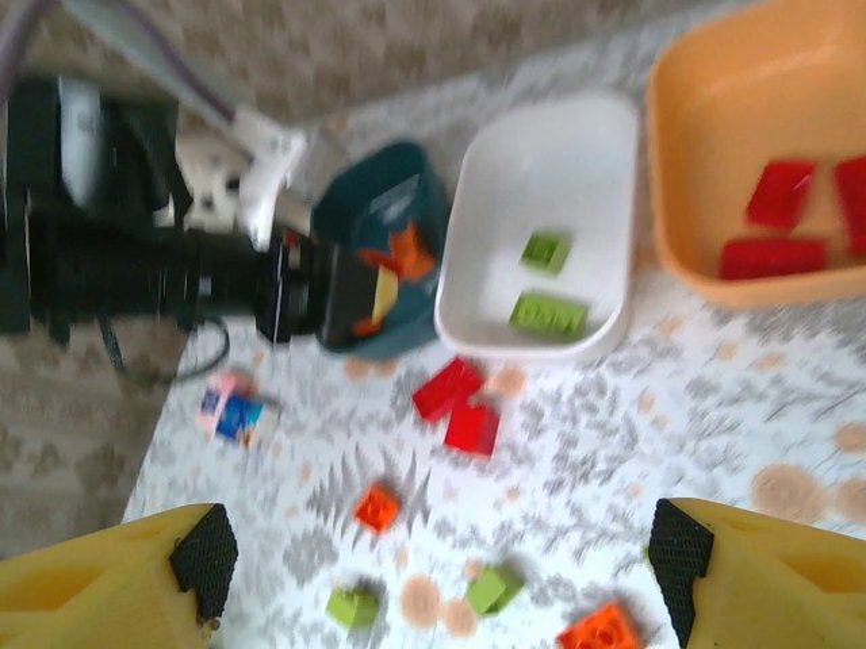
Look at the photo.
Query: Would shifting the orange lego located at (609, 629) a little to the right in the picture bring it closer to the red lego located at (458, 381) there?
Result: No.
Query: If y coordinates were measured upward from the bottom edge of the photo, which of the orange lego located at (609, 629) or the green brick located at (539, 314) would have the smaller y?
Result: The orange lego.
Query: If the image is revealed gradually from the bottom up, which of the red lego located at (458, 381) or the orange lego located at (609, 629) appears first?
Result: The orange lego.
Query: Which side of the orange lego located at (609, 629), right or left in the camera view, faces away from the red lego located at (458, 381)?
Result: Right.
